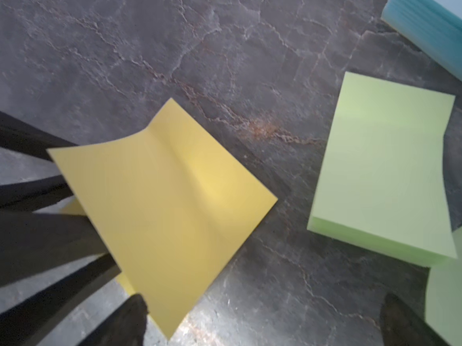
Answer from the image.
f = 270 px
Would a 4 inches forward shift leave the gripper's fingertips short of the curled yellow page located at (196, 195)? no
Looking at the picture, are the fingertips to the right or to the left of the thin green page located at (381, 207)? left
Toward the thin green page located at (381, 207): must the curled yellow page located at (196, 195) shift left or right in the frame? right
